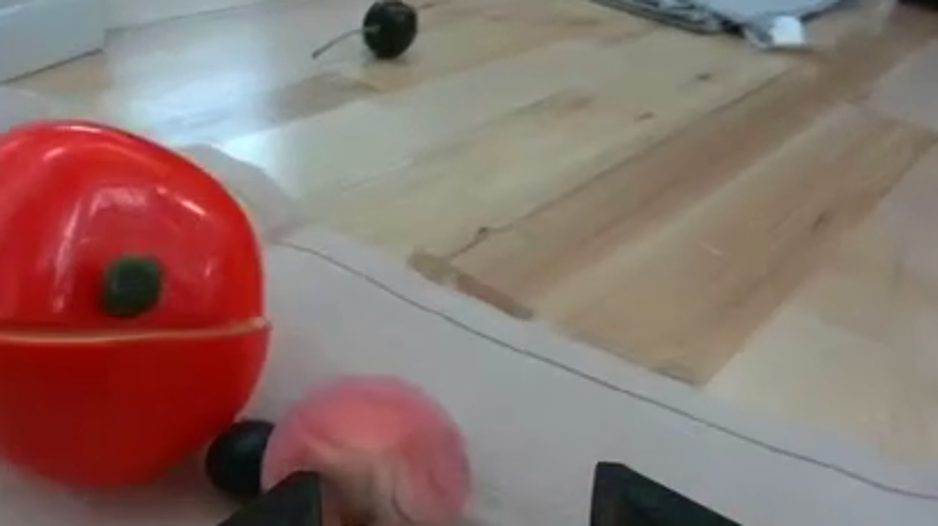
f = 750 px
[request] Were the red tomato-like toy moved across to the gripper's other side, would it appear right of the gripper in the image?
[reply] yes
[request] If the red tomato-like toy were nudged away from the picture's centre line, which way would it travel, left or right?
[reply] left
